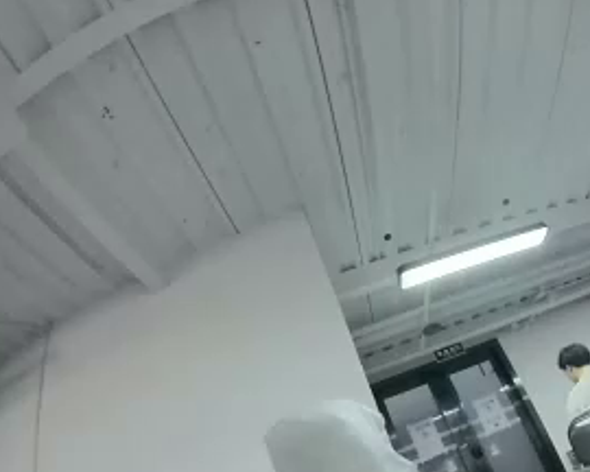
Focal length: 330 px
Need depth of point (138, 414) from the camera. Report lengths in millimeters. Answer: 1404 millimeters
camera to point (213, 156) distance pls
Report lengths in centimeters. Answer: 178.2 centimeters
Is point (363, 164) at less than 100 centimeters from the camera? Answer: Nope
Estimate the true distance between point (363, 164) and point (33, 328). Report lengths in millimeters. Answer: 2477 millimeters
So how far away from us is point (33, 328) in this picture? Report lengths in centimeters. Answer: 207.2 centimeters
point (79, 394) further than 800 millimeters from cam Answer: Yep
